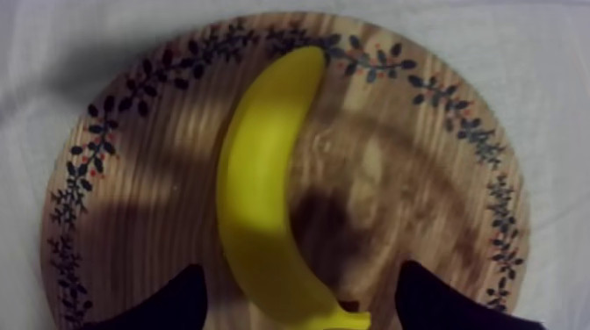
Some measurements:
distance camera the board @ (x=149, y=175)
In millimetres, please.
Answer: approx. 168 millimetres
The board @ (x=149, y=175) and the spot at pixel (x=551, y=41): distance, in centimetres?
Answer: approx. 30.5 centimetres
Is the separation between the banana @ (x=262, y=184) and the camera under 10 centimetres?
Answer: nope
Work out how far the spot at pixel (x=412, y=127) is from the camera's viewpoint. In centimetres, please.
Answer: approx. 18.2 centimetres
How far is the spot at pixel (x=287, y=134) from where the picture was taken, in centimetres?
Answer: approx. 15.9 centimetres
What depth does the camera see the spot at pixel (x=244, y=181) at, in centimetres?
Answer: approx. 15.5 centimetres
